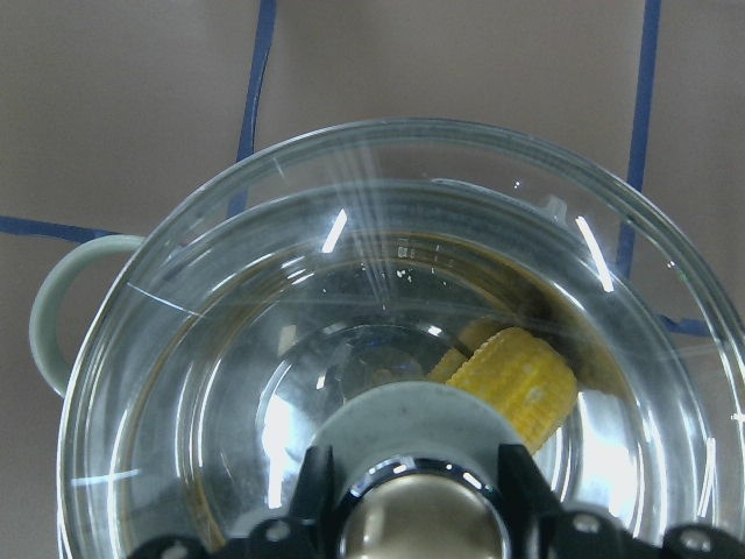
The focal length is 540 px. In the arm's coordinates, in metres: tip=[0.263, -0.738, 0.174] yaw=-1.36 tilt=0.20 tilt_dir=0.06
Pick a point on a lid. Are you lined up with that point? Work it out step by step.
Lid: at (349, 269)
Going straight down, the gripper lands at: (414, 474)
Offset right in the image ≈ -0.020 m
Offset up in the image ≈ 0.070 m
Image right, in the arm's axes = (cos(yaw), sin(yaw)) = (cos(-1.36), sin(-1.36)) = (0.209, -0.978)
Image up, in the arm's axes = (-sin(yaw), cos(yaw)) = (0.978, 0.209)
Move = offset right * image right + offset up * image up = -0.020 * (0.209, -0.978) + 0.070 * (0.978, 0.209) = (0.064, 0.034) m
Goal = tip + move = (0.263, -0.738) + (0.064, 0.034) = (0.327, -0.704) m
Length of the move = sqrt(0.064^2 + 0.034^2) = 0.072 m
Lined up (within 0.02 m)? 0.072 >= 0.02, so no
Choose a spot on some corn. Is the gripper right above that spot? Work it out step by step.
Corn: at (512, 373)
Going straight down, the gripper lands at: (414, 474)
Offset right in the image ≈ 0.053 m
Offset up in the image ≈ 0.022 m
Image right, in the arm's axes = (cos(yaw), sin(yaw)) = (cos(-1.36), sin(-1.36)) = (0.209, -0.978)
Image up, in the arm's axes = (-sin(yaw), cos(yaw)) = (0.978, 0.209)
Move = offset right * image right + offset up * image up = 0.053 * (0.209, -0.978) + 0.022 * (0.978, 0.209) = (0.033, -0.047) m
Goal = tip + move = (0.263, -0.738) + (0.033, -0.047) = (0.296, -0.785) m
Length of the move = sqrt(0.033^2 + (-0.047)^2) = 0.057 m
Lined up (within 0.02 m)? 0.057 >= 0.02, so no
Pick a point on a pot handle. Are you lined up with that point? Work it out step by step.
Pot handle: at (51, 309)
Going straight down, the gripper lands at: (414, 474)
Offset right in the image ≈ -0.134 m
Offset up in the image ≈ 0.052 m
Image right, in the arm's axes = (cos(yaw), sin(yaw)) = (cos(-1.36), sin(-1.36)) = (0.209, -0.978)
Image up, in the arm's axes = (-sin(yaw), cos(yaw)) = (0.978, 0.209)
Move = offset right * image right + offset up * image up = -0.134 * (0.209, -0.978) + 0.052 * (0.978, 0.209) = (0.023, 0.142) m
Goal = tip + move = (0.263, -0.738) + (0.023, 0.142) = (0.286, -0.596) m
Length of the move = sqrt(0.023^2 + 0.142^2) = 0.144 m
Lined up (within 0.02 m)? 0.144 >= 0.02, so no
